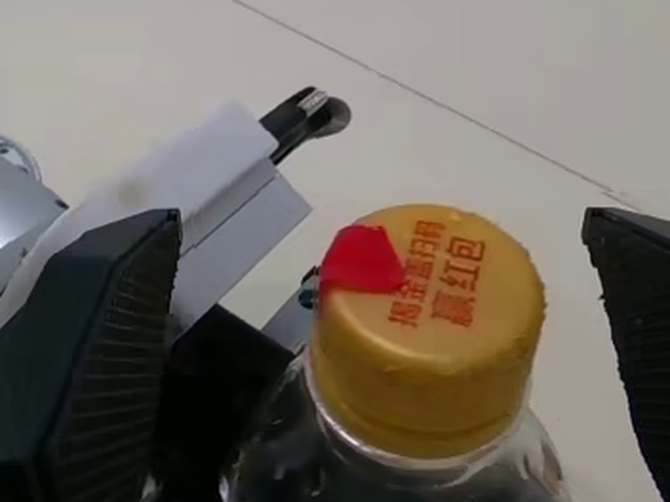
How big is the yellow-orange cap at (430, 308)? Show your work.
Real span ~ 3.1 cm
Edge pixels: (396, 453), (455, 209)
Span in pixels = sqrt((455 - 396)**2 + (453 - 209)**2) = 251 px
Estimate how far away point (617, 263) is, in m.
0.093
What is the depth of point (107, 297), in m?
0.074
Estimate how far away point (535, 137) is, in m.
0.403
